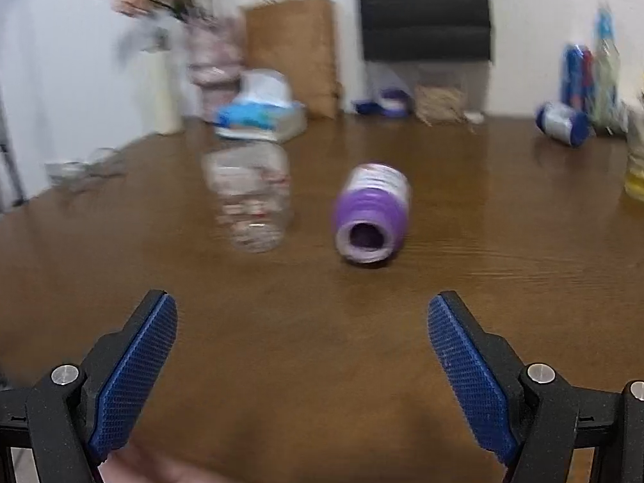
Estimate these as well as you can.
[INFO] width (the purple cup seen at (372, 223)): 6.5 centimeters
[INFO] range to the purple cup seen at (372, 223): 31.4 centimeters
